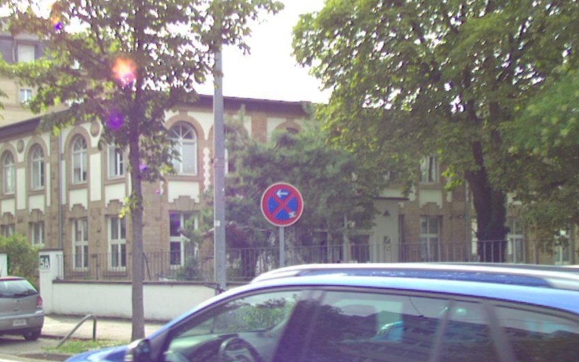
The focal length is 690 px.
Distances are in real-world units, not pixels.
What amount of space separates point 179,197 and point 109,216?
10.5 feet

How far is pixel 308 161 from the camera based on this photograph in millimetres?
21376

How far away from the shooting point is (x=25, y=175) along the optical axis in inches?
1211

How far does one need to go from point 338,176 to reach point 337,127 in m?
3.63

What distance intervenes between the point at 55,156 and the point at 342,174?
14284 millimetres

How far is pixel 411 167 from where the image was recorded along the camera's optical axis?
71.5 feet

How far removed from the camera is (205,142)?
90.1 feet

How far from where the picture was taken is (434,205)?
32.1m

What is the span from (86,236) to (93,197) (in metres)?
3.34

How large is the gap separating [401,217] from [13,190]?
18.2m

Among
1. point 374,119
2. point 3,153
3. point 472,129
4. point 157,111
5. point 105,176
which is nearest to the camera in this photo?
point 157,111

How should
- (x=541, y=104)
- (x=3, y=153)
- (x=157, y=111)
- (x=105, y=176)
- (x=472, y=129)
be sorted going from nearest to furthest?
(x=157, y=111)
(x=541, y=104)
(x=472, y=129)
(x=105, y=176)
(x=3, y=153)

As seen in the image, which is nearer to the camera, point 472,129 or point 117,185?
point 472,129

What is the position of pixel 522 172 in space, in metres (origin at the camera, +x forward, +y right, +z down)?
(20.59, 6.49, -0.16)

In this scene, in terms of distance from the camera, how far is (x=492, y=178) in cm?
2083

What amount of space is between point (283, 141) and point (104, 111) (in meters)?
12.0

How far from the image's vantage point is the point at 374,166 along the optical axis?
860 inches

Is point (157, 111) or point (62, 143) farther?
point (62, 143)

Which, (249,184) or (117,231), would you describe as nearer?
(249,184)

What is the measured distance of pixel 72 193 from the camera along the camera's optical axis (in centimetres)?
2876

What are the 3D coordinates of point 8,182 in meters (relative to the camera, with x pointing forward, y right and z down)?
(32.03, -13.61, -0.02)

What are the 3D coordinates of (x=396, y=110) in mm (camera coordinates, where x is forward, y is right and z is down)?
(21982, 3179, -2051)

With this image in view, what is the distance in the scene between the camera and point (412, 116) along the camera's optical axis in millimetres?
23621
